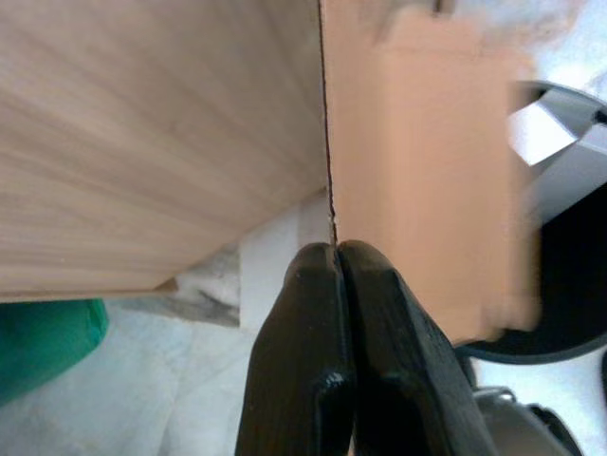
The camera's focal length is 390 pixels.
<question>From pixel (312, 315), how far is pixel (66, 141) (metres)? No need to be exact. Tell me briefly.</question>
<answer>0.29 m or so.</answer>
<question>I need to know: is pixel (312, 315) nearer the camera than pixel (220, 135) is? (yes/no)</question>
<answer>Yes</answer>
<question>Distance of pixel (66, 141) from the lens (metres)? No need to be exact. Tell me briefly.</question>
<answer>Estimated at 0.28 m.</answer>
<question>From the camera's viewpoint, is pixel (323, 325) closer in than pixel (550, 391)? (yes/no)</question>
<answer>Yes</answer>
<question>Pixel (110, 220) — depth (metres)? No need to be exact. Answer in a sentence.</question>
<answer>It's roughly 0.42 m from the lens.</answer>
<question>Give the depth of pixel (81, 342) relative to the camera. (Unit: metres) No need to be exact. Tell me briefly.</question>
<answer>0.80 m.</answer>
